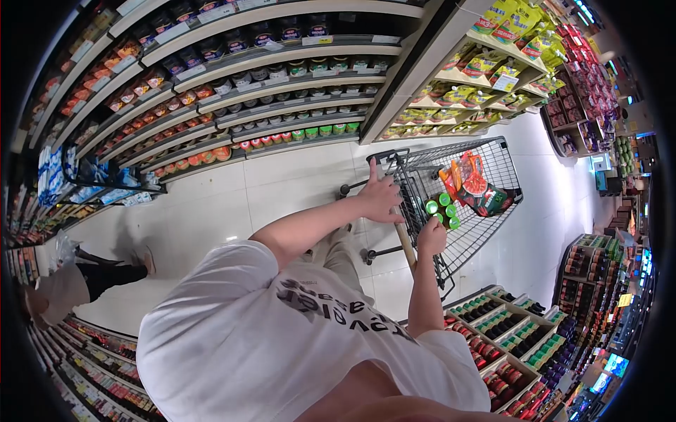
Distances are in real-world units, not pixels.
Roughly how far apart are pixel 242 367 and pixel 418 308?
1.468 feet

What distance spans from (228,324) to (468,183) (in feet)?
3.826

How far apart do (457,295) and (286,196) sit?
1.574 metres

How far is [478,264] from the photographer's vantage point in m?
1.569

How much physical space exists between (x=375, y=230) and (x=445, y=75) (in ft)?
3.442

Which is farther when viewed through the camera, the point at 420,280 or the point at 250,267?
the point at 420,280

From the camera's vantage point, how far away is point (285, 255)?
15.25 inches

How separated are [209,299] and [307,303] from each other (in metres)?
0.128

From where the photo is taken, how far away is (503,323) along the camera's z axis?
3.323ft

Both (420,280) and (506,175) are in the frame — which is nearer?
(420,280)

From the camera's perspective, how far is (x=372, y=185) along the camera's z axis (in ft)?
1.784

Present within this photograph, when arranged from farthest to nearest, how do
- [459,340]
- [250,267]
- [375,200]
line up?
[375,200]
[459,340]
[250,267]

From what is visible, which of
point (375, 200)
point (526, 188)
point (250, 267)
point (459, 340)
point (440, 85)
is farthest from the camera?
point (526, 188)

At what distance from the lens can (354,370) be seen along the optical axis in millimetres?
185

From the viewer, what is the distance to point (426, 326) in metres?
0.423

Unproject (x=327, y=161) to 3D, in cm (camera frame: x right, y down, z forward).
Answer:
(-4.4, -36.8, 148.2)

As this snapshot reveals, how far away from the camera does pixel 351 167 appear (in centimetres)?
152.0

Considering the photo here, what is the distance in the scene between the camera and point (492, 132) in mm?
1347

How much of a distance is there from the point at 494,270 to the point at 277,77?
2130 millimetres

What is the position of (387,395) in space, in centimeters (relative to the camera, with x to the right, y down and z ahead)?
(5.6, 19.0, 16.3)

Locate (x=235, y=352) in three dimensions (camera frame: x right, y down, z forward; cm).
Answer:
(-8.4, 11.7, 14.3)

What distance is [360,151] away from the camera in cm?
151.9
